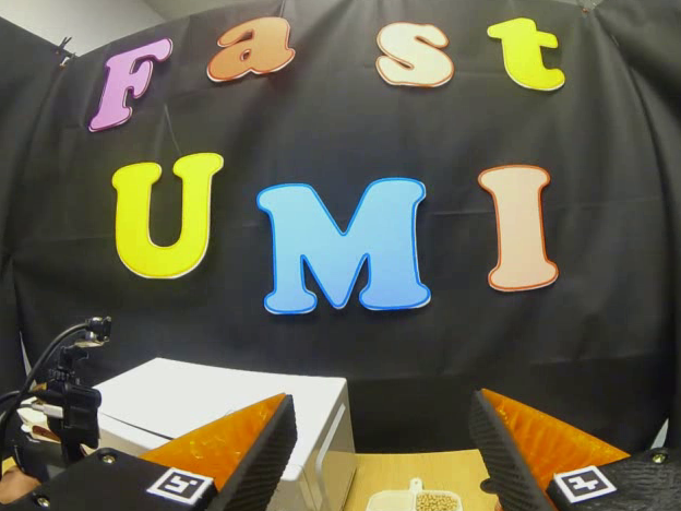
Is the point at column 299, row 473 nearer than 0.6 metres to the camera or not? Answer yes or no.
Yes.

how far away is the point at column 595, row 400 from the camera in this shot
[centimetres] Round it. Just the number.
56

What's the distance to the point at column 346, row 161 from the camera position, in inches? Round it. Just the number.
26

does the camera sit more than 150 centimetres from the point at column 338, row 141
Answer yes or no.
No.

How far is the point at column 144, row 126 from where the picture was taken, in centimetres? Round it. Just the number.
73

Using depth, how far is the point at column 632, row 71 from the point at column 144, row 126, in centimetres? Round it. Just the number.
122

